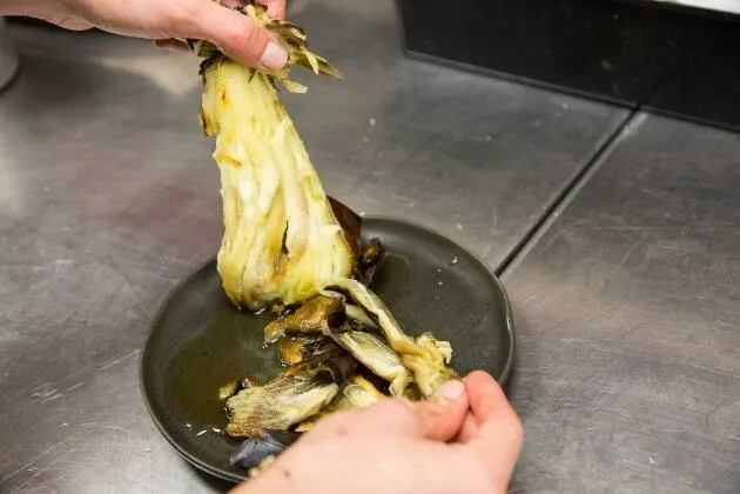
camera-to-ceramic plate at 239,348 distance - 80.4 cm
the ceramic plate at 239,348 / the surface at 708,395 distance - 27.6 cm
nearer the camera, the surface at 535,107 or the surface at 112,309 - the surface at 112,309
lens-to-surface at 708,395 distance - 76.3 cm
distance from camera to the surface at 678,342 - 80.1 cm
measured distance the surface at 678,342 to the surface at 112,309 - 37.4 cm
